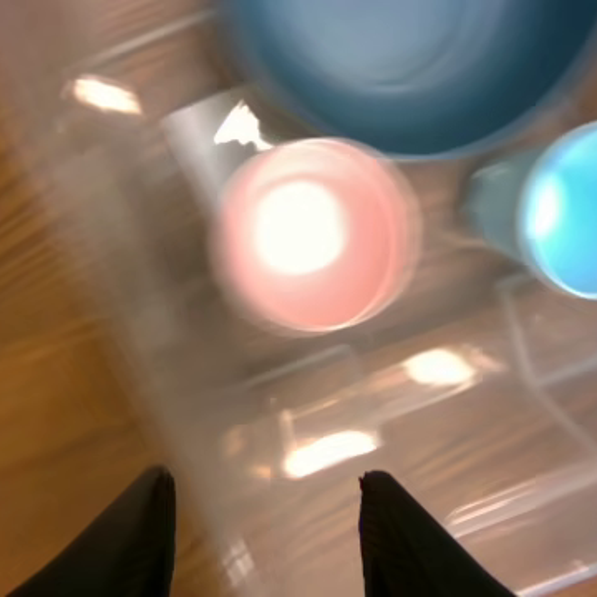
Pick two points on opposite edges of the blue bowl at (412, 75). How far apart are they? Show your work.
Actual size: about 13.6 cm
Edge pixels: (254, 78), (572, 78)
Size in pixels = 572 - 254 = 318 px
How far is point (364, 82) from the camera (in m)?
0.276
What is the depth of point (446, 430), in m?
0.359
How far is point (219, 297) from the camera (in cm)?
33.1
